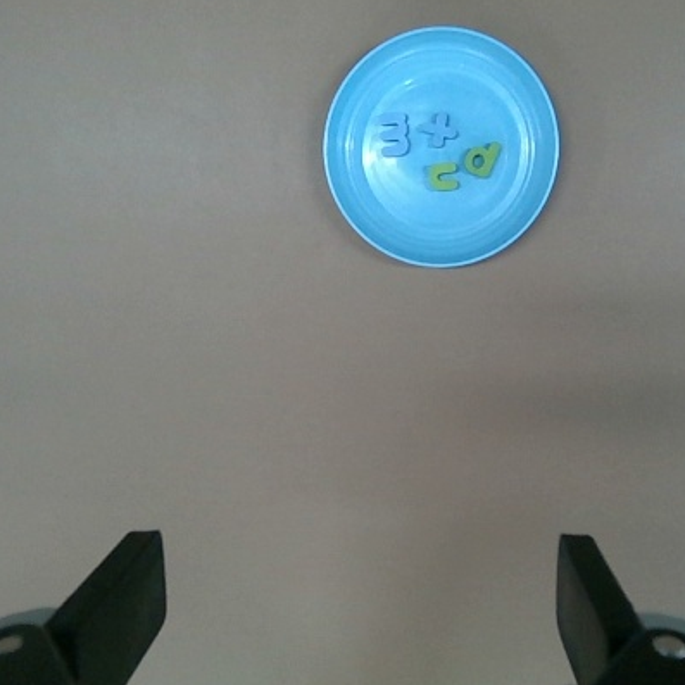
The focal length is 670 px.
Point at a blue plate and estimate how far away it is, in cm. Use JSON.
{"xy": [440, 131], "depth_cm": 58.3}
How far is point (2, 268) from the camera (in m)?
0.614
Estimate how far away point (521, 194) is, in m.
0.582
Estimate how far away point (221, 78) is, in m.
0.584
